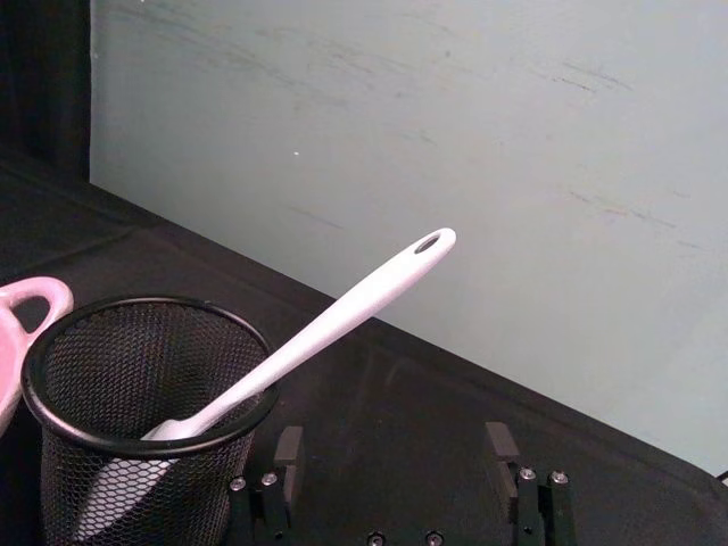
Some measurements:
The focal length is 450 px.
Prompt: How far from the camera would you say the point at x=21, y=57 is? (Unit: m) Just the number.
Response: 0.713

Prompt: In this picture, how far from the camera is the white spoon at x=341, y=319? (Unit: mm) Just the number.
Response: 163

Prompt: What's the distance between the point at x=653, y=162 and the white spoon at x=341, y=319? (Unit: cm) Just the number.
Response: 58.6

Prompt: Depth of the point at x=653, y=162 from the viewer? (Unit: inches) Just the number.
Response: 22.7

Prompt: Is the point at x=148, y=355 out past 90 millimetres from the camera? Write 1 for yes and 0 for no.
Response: 1

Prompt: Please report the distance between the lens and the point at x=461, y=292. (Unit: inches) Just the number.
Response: 28.4

